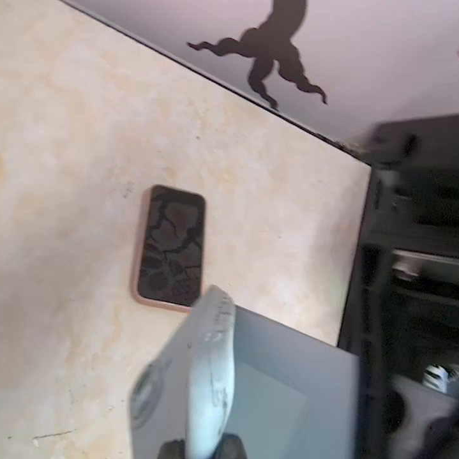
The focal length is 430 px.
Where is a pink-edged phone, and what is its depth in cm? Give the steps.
Location: (172, 248)
Edges: (140, 243), (203, 252)
Size in the image = √((203 − 140)² + (252 − 243)²) = 64 px
Physical size ≈ 7.1 cm
Depth = focal length × physical size ÷ size in the image = 430 × 7.1 ÷ 64 = 47.7 cm
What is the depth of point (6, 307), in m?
0.409
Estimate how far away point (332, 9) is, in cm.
61.7
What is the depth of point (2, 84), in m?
0.566
